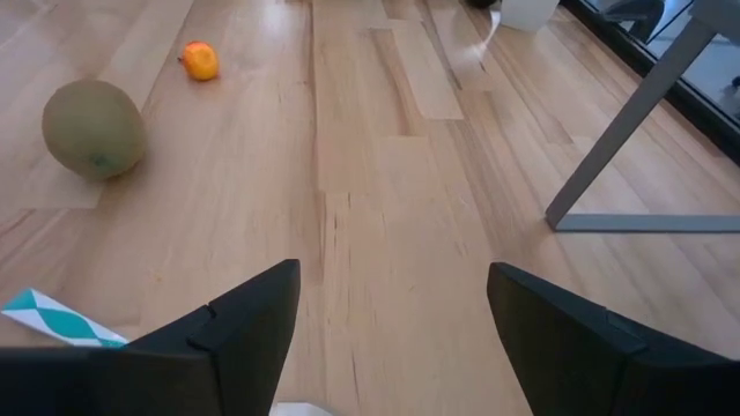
Question: does the fruit at (90, 123) fall within 50cm of gripper tips
Answer: yes

